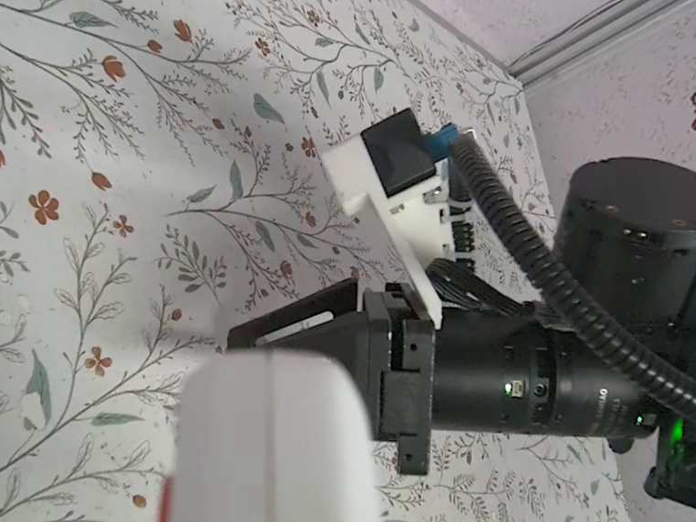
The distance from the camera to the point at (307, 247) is 0.456 m.
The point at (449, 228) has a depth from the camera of 0.298 m.
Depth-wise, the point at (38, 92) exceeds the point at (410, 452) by 0.054 m.
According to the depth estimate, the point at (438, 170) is 0.289 m from the camera.
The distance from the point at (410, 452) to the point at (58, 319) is 0.179 m.
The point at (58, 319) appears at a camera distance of 0.291 m.
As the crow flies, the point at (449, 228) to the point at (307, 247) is 0.177 m.
